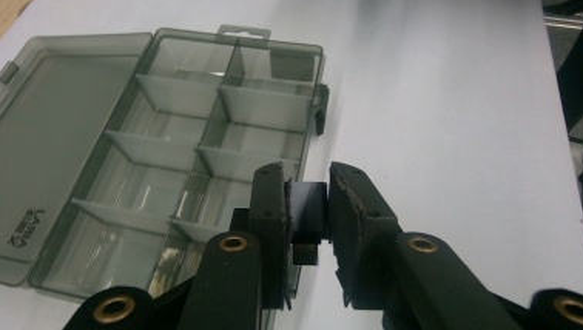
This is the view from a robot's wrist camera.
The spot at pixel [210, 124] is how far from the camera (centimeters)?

21.9 centimeters

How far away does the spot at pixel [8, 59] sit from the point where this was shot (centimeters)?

30.3 centimeters

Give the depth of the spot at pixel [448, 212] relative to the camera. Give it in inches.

9.1 inches

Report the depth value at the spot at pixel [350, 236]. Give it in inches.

3.1 inches

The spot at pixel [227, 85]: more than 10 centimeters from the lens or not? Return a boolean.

True

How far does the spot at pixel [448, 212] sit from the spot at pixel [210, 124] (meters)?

0.171 meters

